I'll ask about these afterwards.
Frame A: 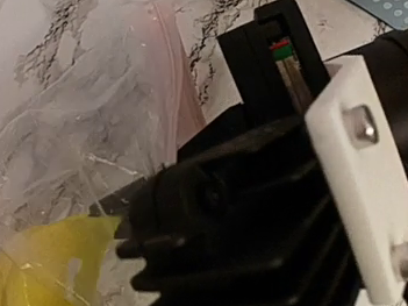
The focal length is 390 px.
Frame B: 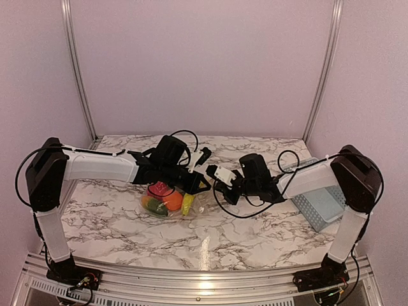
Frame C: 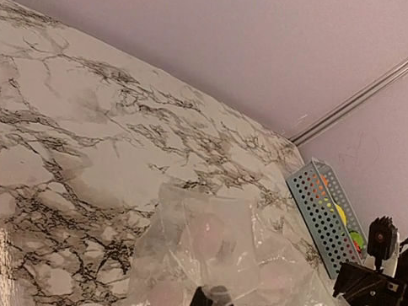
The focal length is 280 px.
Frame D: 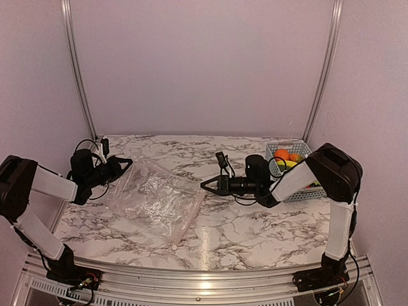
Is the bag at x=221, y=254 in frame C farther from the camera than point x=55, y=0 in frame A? yes
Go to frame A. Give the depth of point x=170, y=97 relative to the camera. 24.8 cm
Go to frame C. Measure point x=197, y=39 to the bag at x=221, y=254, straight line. 35.8 cm
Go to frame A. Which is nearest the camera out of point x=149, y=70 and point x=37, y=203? point x=37, y=203
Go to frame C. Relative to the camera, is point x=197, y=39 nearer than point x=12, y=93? no
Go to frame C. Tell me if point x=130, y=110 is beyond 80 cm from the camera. no
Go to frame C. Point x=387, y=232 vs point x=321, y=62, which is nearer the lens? point x=387, y=232
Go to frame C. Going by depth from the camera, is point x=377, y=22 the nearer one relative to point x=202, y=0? no
